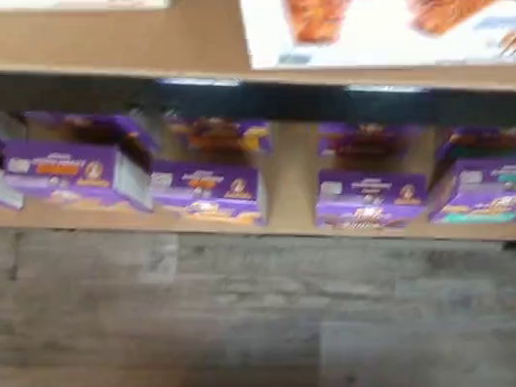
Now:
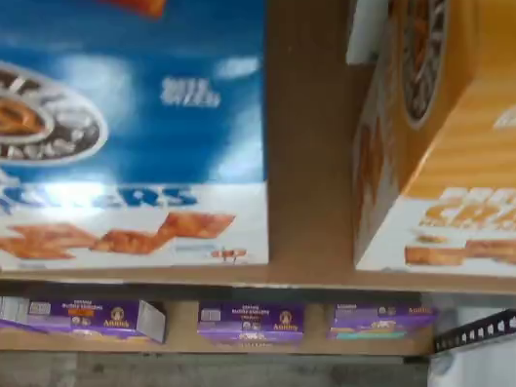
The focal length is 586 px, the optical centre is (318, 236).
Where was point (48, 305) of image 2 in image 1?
[170, 176]
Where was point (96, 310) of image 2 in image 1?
[217, 181]
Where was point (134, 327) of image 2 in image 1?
[254, 198]
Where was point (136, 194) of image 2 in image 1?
out of view
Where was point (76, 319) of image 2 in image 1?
[198, 190]
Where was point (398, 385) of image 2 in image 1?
[496, 271]
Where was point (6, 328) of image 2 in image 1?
[119, 202]
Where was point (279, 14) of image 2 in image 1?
out of view
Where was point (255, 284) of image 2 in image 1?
out of view
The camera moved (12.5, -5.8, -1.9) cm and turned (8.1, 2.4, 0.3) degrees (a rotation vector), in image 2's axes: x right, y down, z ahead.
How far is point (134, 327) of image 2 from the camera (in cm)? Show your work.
Match in image 1: (254, 198)
Lens distortion: small
With the camera's turn undone = (254, 198) rotated by (-8.1, -2.4, -0.3) degrees = (229, 281)
Disparity in x = 229 - 134 = 95 px
Pixels from centre = 229 - 318 = -89 px
Depth = (focal length * move right - pixels from centre * move ahead) / disparity = (586 * 12.5 - (-89) * (-1.9)) / 95 = (7325 - 169.1) / 95 = 7155.9 / 95 = 75.3 cm
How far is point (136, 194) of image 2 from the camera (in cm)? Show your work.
Match in image 1: out of view, so can't triangulate
Estimated depth ≈ 20.5 cm
